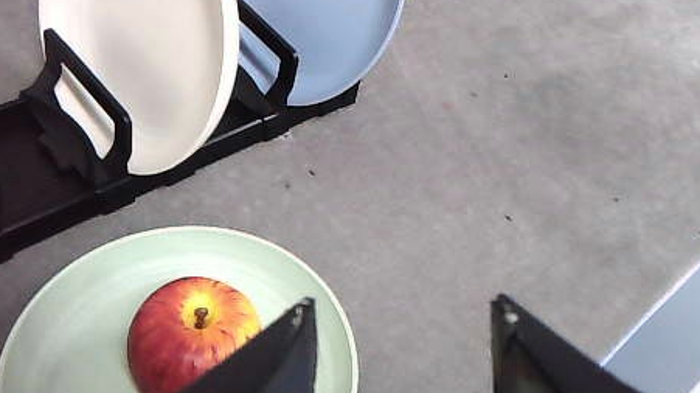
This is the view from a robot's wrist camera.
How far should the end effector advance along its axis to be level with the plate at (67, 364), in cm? 23.5
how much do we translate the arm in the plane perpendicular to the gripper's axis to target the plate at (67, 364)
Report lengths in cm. 19.7 to the left; 17.6 down
